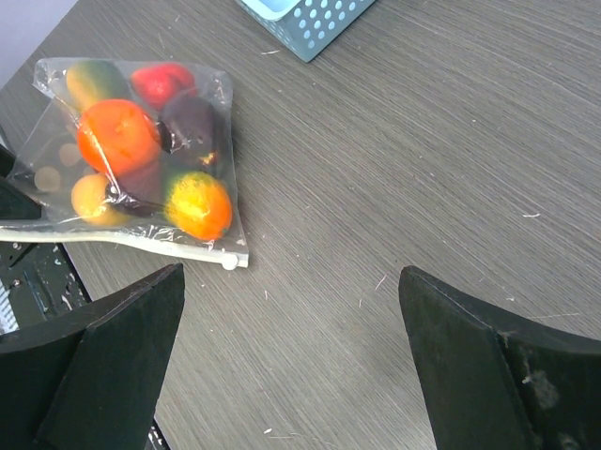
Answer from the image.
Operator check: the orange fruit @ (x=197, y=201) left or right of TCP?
left

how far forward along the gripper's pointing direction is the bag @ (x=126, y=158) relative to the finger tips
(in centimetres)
19.8 centimetres

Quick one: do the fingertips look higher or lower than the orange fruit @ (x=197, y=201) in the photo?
lower

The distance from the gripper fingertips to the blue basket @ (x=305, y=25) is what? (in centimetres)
32.5 centimetres

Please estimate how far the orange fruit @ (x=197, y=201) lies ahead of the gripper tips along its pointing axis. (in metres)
0.171 metres

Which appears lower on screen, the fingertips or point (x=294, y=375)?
point (x=294, y=375)

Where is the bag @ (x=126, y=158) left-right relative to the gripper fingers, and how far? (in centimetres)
left: 16.2 centimetres

